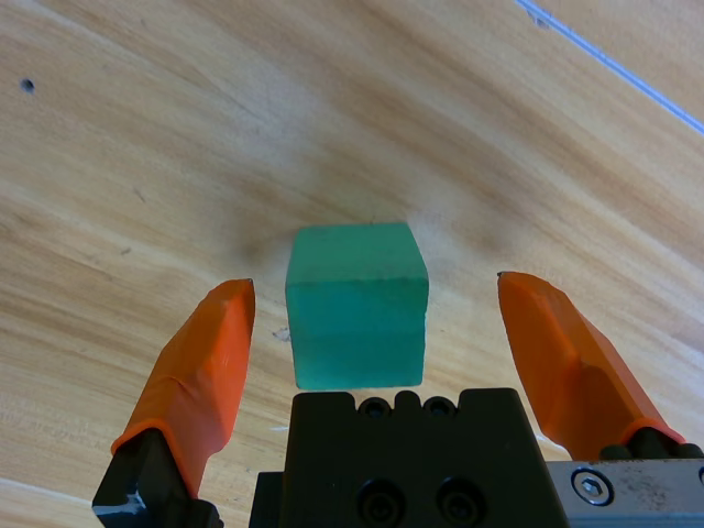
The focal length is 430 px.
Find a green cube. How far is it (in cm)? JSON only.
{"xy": [358, 318], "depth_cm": 12.6}
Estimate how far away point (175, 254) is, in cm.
15.9
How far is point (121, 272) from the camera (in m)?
0.16
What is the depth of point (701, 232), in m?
0.16
